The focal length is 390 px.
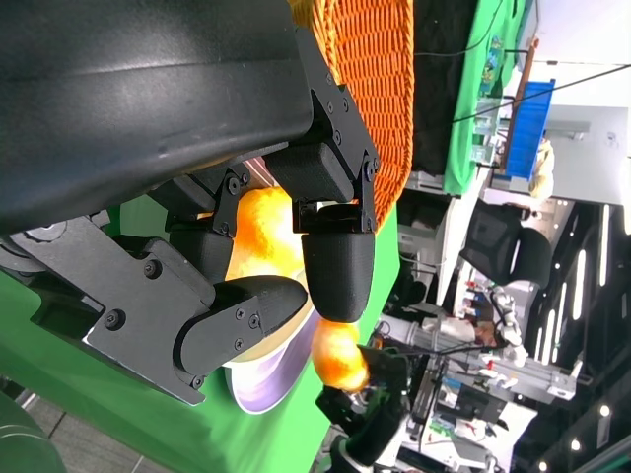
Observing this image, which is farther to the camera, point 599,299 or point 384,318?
point 599,299

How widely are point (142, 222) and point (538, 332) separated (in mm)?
5676

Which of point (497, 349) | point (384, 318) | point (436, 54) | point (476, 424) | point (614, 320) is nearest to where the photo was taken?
point (436, 54)

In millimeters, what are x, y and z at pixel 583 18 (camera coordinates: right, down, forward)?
(1130, -956, 1650)

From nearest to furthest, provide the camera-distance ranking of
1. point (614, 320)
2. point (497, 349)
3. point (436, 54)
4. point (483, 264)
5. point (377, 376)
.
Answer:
point (377, 376) < point (436, 54) < point (483, 264) < point (497, 349) < point (614, 320)

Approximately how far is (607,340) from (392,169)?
5.57m

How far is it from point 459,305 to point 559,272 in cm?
301.9

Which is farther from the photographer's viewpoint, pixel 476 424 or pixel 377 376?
pixel 476 424

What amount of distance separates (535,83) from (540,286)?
1196 mm

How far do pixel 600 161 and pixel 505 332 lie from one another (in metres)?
1.37

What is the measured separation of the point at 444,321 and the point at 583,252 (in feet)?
11.01

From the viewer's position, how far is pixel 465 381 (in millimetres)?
3327

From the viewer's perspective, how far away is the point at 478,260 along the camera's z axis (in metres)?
2.04

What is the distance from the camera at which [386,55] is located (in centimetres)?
43.1

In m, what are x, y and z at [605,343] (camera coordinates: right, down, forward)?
(3.510, 1.306, 4.713)

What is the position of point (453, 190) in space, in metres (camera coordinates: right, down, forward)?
(0.386, -0.141, 1.143)

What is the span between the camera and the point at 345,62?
44.2 cm

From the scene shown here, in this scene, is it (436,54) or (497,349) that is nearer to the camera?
(436,54)

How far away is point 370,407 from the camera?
1.422 feet

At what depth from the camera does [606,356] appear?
186.01 inches

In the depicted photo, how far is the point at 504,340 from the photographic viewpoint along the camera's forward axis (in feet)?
8.21

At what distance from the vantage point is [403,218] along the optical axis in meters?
1.81

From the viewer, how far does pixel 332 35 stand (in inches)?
16.05
